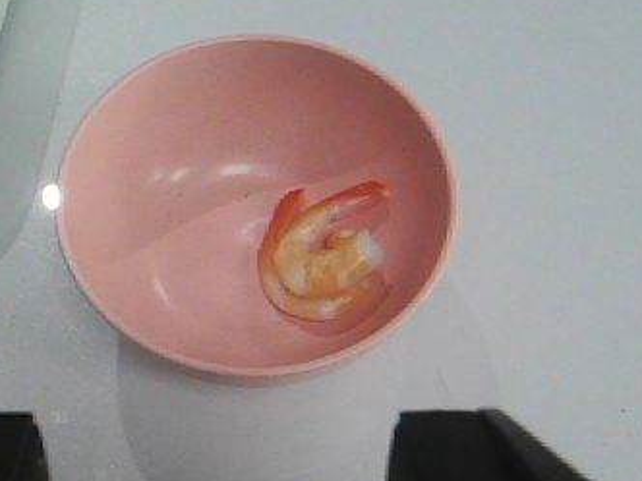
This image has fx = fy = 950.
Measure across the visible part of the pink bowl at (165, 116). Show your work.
Physical size ≈ 13.1 cm
Opposite edges: (58, 207), (455, 207)
Apparent size = 455 - 58 = 397 px
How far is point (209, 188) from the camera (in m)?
0.38
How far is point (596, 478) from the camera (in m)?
0.32
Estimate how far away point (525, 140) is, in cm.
39.5
